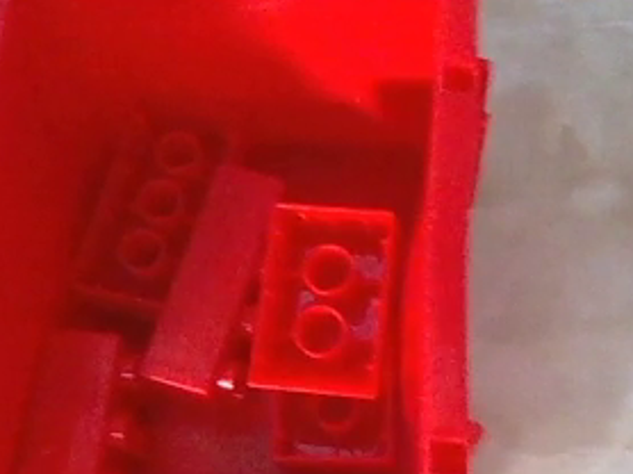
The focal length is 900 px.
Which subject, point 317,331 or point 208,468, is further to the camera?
point 208,468

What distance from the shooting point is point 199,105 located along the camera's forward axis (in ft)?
0.889

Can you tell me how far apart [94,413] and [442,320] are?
0.097 meters

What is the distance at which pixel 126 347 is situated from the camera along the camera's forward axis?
9.59 inches

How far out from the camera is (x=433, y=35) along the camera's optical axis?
23.4 centimetres

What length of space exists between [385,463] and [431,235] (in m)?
0.069

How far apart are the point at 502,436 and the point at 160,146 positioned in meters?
0.130

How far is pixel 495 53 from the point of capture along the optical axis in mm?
306

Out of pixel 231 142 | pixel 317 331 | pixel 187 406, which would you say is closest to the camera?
pixel 317 331

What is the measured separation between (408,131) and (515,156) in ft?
0.131

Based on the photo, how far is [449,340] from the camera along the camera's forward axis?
0.186 metres

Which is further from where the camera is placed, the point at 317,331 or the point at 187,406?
the point at 187,406

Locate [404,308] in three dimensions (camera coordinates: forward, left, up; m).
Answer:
(0.219, -0.022, -0.018)

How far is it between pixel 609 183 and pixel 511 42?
6.0 centimetres

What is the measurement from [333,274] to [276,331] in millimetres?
21

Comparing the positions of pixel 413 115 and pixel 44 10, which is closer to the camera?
pixel 44 10

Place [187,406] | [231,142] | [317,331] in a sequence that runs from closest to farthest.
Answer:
1. [317,331]
2. [187,406]
3. [231,142]

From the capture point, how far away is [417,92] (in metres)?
0.256

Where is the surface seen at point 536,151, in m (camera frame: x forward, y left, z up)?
(0.290, -0.071, 0.028)

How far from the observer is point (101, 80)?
0.853ft

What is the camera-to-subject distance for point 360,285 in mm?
228

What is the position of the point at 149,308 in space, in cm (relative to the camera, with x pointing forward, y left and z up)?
(24.9, 4.4, -2.0)

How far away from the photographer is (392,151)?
28.4cm
